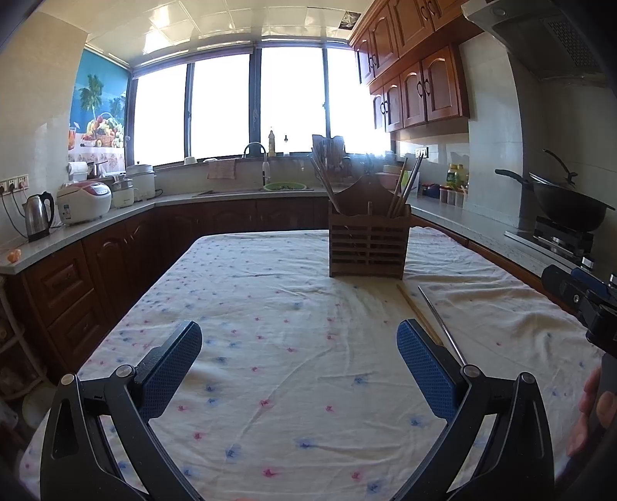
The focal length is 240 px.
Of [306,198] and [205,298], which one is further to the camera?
[306,198]

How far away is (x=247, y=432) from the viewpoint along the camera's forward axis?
0.150 metres

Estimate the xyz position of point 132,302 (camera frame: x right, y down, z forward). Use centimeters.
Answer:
(-93.1, 28.1, 109.3)

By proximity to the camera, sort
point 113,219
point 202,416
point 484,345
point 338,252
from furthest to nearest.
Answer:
point 113,219
point 338,252
point 484,345
point 202,416

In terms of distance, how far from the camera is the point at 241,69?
5.671 ft

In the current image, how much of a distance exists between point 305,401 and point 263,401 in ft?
0.124

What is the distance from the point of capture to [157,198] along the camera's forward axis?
1625 millimetres

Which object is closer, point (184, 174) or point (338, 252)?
point (338, 252)

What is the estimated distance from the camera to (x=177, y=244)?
58.34 inches

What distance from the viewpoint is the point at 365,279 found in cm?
41.9

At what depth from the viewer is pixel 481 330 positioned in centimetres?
24.4

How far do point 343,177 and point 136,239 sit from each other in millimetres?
1532

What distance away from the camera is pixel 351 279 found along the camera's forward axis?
41.7 cm

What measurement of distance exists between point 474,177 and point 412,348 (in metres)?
1.143

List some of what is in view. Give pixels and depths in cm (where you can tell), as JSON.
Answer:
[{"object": "metal chopstick", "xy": [442, 325], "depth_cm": 26.9}, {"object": "wooden slatted utensil holder", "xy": [368, 247], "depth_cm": 40.8}, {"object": "kettle", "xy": [39, 216]}, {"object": "wooden chopstick", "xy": [418, 313]}, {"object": "cloth-covered table", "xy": [270, 316], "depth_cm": 31.8}, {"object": "sink", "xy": [247, 190]}]

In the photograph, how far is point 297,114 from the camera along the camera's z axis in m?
1.918

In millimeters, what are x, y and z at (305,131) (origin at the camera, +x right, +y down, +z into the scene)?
(80, -1106, 1971)

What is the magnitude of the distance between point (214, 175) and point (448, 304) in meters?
1.939
